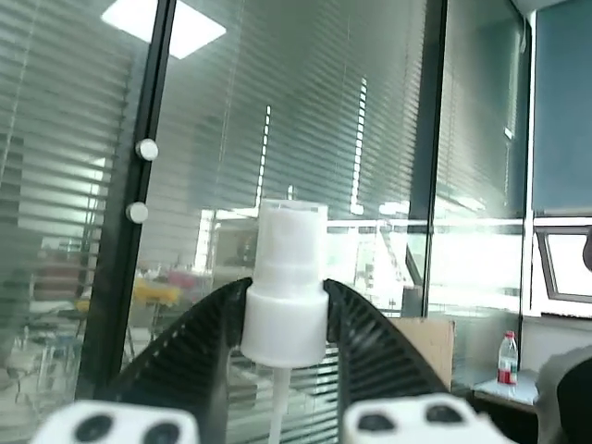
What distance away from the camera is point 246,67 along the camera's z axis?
771 mm

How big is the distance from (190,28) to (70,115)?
9.72 inches

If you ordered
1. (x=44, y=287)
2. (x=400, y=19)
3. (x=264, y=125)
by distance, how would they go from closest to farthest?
(x=44, y=287) < (x=264, y=125) < (x=400, y=19)

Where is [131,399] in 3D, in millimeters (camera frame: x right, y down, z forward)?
(-33, 34, 81)

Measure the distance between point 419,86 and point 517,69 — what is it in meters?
0.714

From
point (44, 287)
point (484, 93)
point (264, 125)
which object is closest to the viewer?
point (44, 287)

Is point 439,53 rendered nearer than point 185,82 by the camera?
No

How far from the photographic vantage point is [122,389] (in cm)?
8.2

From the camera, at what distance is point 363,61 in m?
1.001

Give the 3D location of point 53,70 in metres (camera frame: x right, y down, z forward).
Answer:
(-0.339, -0.205, 0.564)

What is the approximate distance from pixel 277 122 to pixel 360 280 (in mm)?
419

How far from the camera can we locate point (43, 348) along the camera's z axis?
1.860ft

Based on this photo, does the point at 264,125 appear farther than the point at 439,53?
No

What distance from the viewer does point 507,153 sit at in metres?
1.572

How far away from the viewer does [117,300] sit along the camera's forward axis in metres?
0.624

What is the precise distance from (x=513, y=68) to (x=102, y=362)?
1682 millimetres

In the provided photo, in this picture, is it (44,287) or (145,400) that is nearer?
(145,400)

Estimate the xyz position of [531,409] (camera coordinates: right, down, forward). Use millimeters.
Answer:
(647, 532, 1190)

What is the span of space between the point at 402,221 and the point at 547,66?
44.94 inches

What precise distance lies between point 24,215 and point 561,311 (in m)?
1.770

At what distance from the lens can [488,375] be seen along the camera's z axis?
1.408m

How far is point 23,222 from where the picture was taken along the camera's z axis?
546 mm

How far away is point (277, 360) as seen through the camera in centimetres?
11.5
